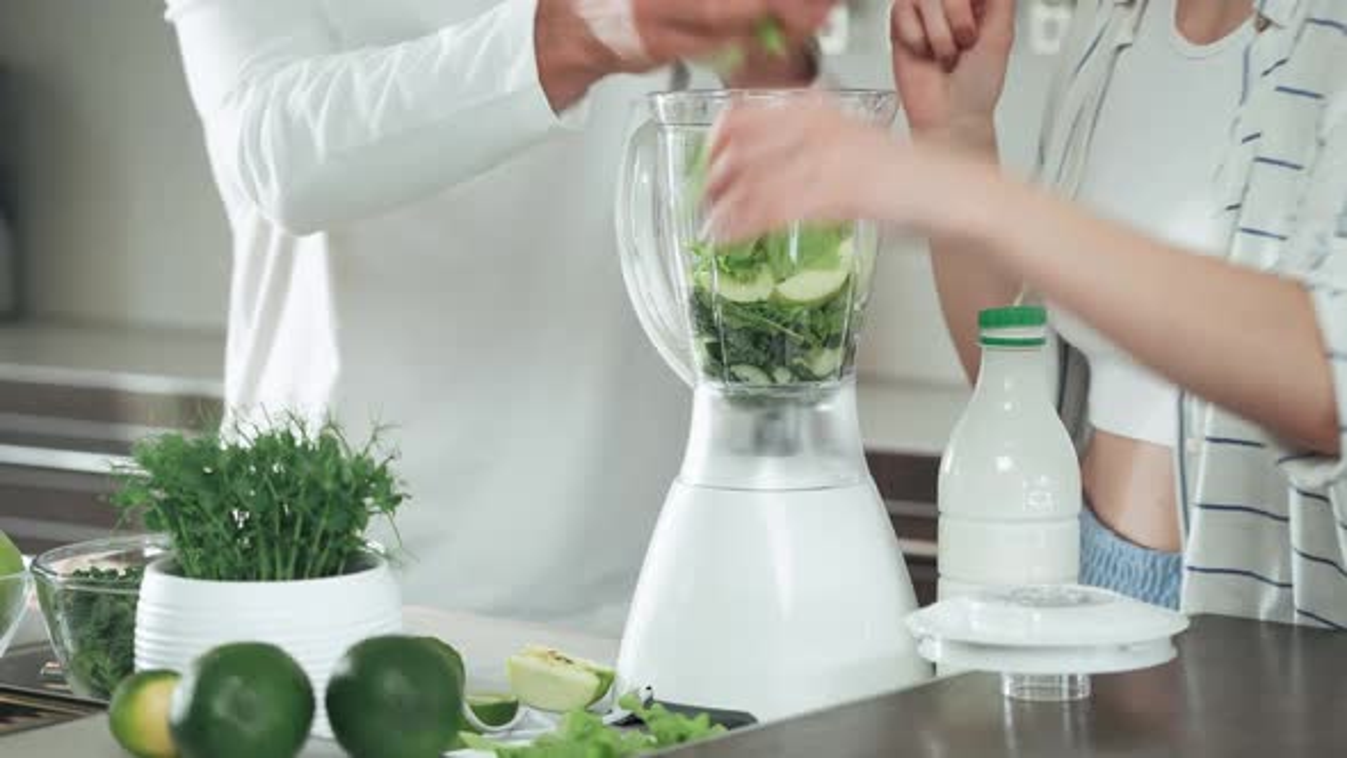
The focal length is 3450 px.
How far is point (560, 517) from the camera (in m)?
2.636
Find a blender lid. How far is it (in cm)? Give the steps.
Location: (1046, 619)
Edge pixels: (907, 619), (1186, 619)
Size in the image = 1186 - 907 = 279 px
True size ≈ 15.0 cm
Distance = focal length × true size / size in the image = 3450 × 15.0 / 279 = 185.5 cm
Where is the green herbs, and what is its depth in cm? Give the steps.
Location: (261, 501)
Edge pixels: (113, 498), (402, 501)
Size in the image = √((402 - 113)² + (501 - 498)²) = 289 px
True size ≈ 16.3 cm
Distance = focal length × true size / size in the image = 3450 × 16.3 / 289 = 194.6 cm
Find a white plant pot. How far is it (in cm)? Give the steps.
Location: (265, 619)
Edge pixels: (135, 622), (400, 617)
Size in the image = √((400 - 135)² + (622 - 617)²) = 265 px
True size ≈ 14.9 cm
Distance = focal length × true size / size in the image = 3450 × 14.9 / 265 = 194.0 cm
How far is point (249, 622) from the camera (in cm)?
192.4
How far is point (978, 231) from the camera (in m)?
1.895
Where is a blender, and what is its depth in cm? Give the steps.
Location: (759, 444)
Edge pixels: (718, 92), (791, 713)
Size in the image = √((791 - 718)² + (713 - 92)²) = 625 px
True size ≈ 36.5 cm
Distance = focal length × true size / size in the image = 3450 × 36.5 / 625 = 201.5 cm
